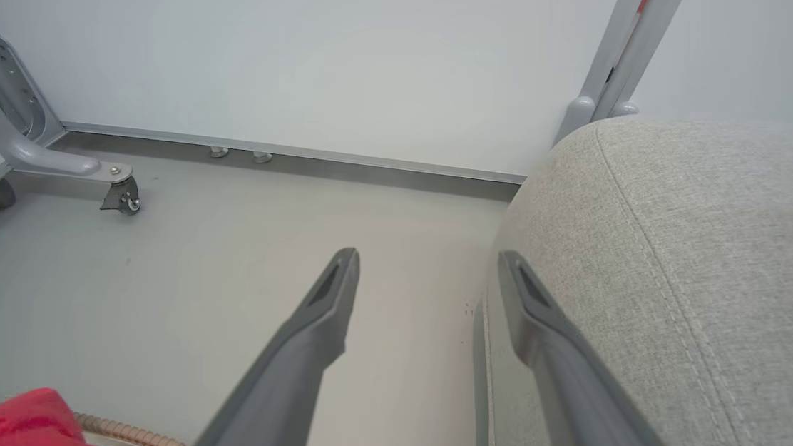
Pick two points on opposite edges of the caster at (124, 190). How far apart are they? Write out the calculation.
Actual span ≈ 6.2 cm
Edges: (119, 211), (127, 178)
Span in pixels = √((127 − 119)² + (211 − 178)²) = 34 px
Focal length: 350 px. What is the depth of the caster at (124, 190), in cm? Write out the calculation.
Distance from the camera = focal length × actual span ÷ span in pixels = 350 × 6.2 ÷ 34 = 63.8 cm
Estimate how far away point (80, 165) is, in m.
0.60
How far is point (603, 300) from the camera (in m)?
0.20
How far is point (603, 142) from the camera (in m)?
0.28
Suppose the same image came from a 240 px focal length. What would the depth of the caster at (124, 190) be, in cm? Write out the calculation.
Distance from the camera = focal length × actual span ÷ span in pixels = 240 × 6.2 ÷ 34 = 43.8 cm
